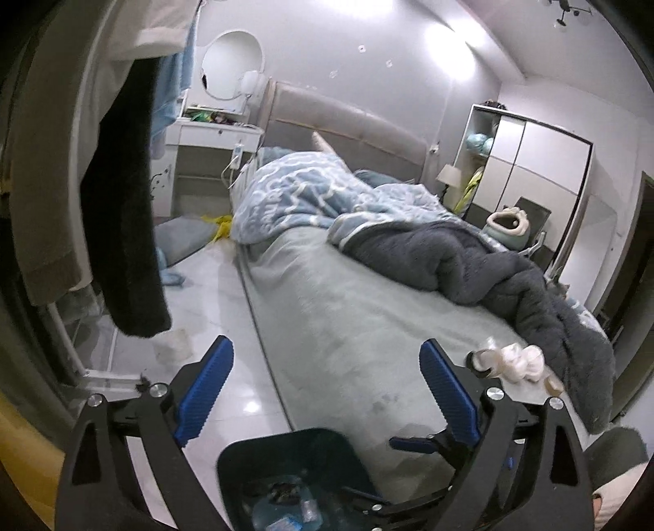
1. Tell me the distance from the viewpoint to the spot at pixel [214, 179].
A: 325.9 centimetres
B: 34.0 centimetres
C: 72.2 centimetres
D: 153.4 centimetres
D
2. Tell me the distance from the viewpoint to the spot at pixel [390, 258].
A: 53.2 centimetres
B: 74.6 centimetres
A
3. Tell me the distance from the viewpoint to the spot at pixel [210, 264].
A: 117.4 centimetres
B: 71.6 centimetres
A
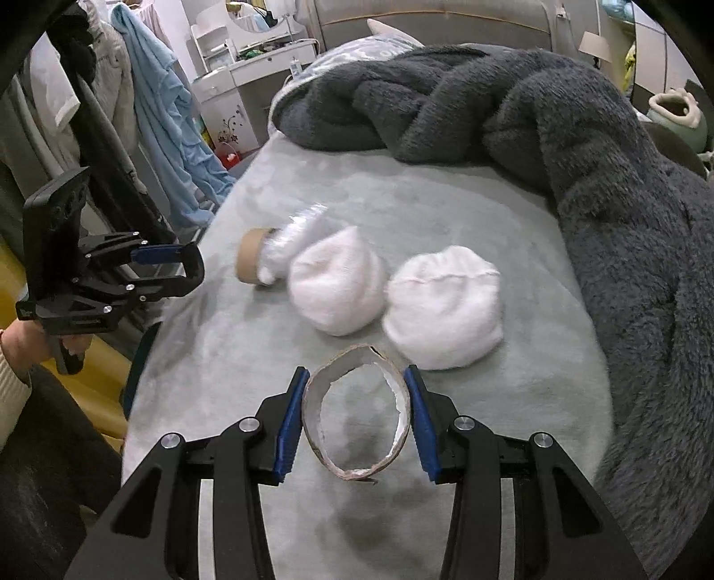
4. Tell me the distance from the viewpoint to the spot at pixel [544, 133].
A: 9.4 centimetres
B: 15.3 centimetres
B
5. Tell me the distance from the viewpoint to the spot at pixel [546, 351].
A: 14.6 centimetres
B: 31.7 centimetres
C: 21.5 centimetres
A
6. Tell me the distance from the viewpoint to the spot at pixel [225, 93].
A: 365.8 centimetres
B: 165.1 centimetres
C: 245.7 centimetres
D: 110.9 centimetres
D
